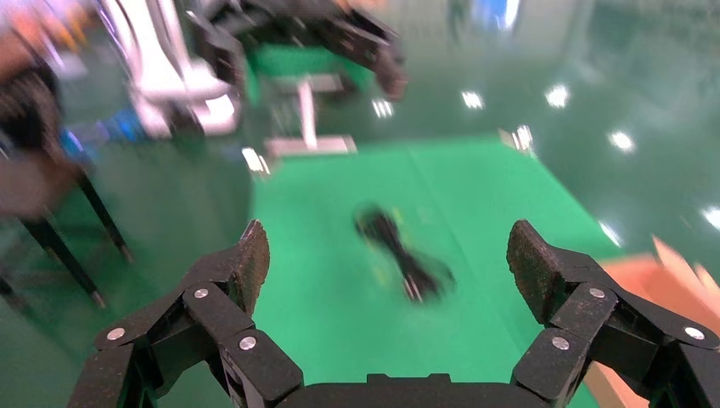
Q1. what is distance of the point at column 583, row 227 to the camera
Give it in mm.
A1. 614 mm

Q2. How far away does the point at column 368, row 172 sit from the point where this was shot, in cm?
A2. 71 cm

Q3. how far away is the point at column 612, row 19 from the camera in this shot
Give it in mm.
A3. 2830 mm

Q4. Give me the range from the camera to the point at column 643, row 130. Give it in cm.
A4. 196 cm

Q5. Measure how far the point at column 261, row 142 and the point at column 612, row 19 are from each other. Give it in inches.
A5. 112 in

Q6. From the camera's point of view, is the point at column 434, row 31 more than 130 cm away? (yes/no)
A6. yes

